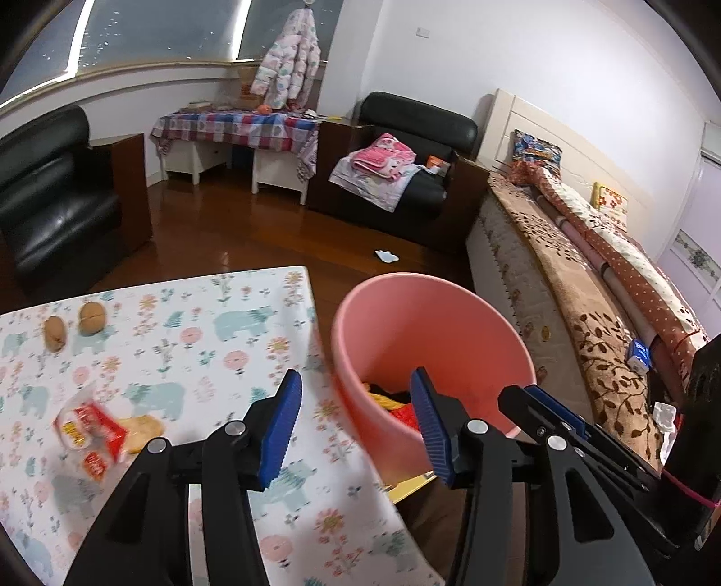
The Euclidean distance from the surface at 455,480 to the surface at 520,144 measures 199.5 cm.
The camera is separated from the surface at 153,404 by 18.0 cm.
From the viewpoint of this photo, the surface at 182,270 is 99.2 cm away.
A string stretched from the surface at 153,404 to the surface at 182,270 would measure 101.4 cm.
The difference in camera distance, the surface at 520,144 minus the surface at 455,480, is 130.2 cm.
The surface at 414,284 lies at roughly 33.6 cm from the camera.
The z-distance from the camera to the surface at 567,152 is 132.0 cm.
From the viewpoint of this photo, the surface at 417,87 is 147.8 cm away.
